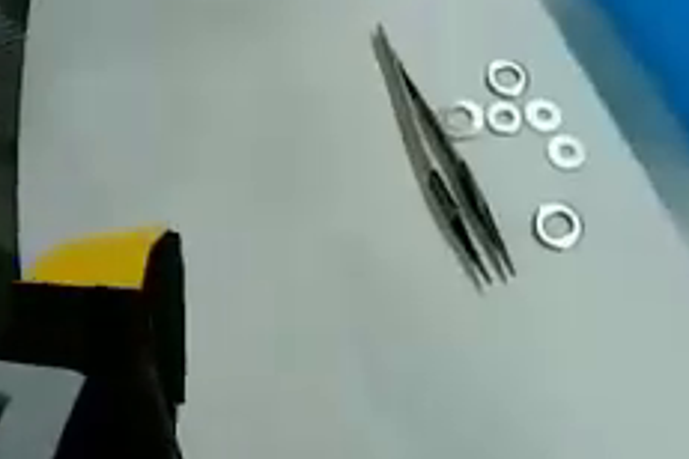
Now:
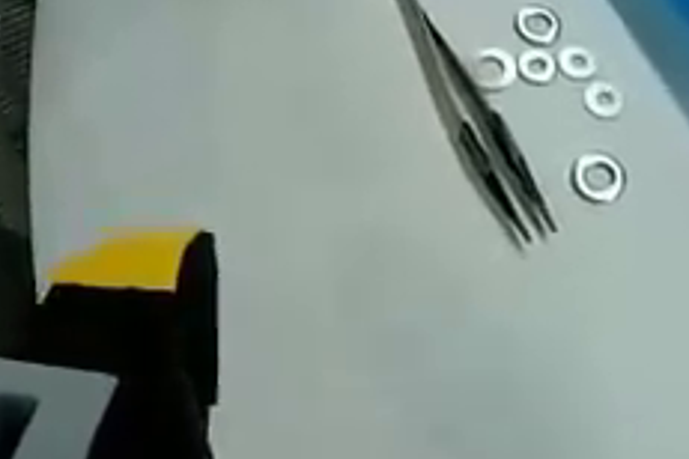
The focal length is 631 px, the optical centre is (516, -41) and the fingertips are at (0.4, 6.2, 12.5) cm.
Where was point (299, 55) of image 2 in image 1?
[279, 96]
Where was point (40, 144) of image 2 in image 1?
[27, 164]
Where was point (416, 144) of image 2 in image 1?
[386, 185]
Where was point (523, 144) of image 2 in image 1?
[488, 192]
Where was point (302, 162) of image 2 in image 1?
[278, 198]
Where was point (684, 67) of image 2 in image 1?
[645, 122]
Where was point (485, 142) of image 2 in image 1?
[453, 189]
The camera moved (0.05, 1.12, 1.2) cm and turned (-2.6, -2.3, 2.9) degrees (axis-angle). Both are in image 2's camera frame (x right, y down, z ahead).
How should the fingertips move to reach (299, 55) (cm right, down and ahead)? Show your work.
In image 1: (279, 96)
Lens distortion: too large to triangulate
Depth ≈ 23.1 cm
Right of the camera ≈ -8.4 cm
Down from the camera ≈ 3.7 cm
From the fingertips = (right, down, depth) − fingertips = (-8.4, 3.7, 23.1) − (0.4, 6.2, 12.5) = (-8.8, -2.5, 10.6) cm
Between the fingers? no
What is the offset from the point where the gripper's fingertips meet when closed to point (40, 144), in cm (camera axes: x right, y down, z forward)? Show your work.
In image 1: (27, 164)
Lens distortion: too large to triangulate
Depth ≈ 17.9 cm
Right of the camera ≈ -17.9 cm
Down from the camera ≈ 6.9 cm
From the fingertips = (right, down, depth) − fingertips = (-17.9, 6.9, 17.9) − (0.4, 6.2, 12.5) = (-18.3, 0.7, 5.4) cm
Between the fingers? no
